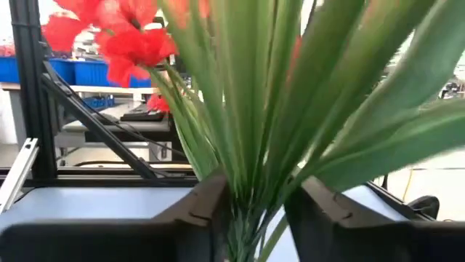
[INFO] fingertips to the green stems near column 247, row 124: 36 mm.
